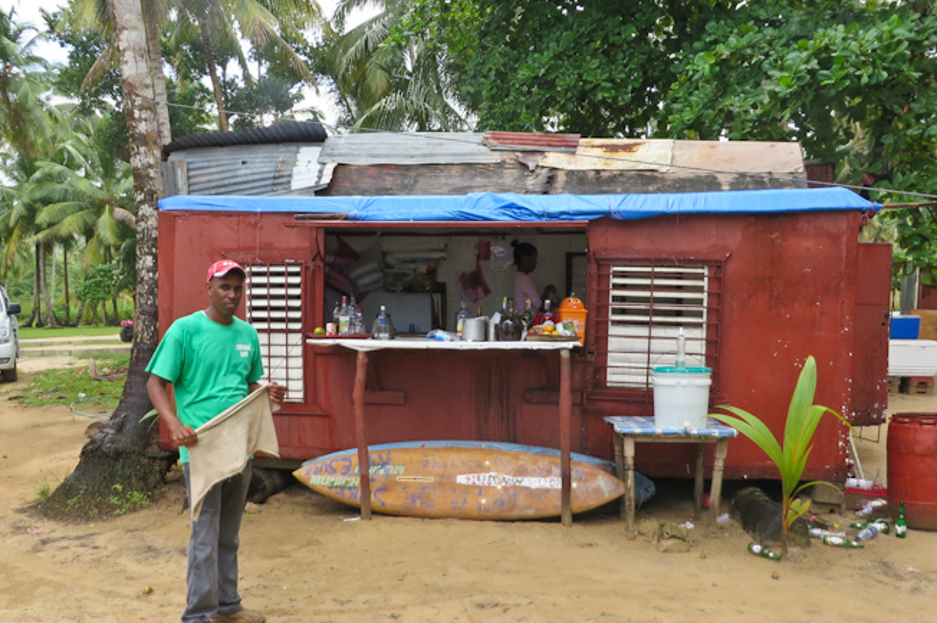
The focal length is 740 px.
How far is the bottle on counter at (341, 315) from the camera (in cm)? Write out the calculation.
Edges: (341, 297), (348, 334)
True span ~ 30.9 cm
Span in pixels = sqrt((348 - 341)**2 + (334 - 297)**2) = 38 px
Distance = focal length * true span / span in pixels = 740 * 30.9 / 38 = 601.7 cm
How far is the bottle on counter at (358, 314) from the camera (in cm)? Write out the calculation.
Edges: (353, 294), (359, 334)
True span ~ 33.4 cm
Span in pixels = sqrt((359 - 353)**2 + (334 - 294)**2) = 40 px
Distance = focal length * true span / span in pixels = 740 * 33.4 / 40 = 617.9 cm
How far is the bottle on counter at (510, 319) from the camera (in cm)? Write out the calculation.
Edges: (508, 298), (513, 341)
True span ~ 34.2 cm
Span in pixels = sqrt((513 - 508)**2 + (341 - 298)**2) = 43 px
Distance = focal length * true span / span in pixels = 740 * 34.2 / 43 = 588.6 cm
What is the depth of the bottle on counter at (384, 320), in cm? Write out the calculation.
Edges: (383, 305), (383, 339)
True span ~ 28.0 cm
Span in pixels = 339 - 305 = 34 px
Distance = focal length * true span / span in pixels = 740 * 28.0 / 34 = 609.4 cm
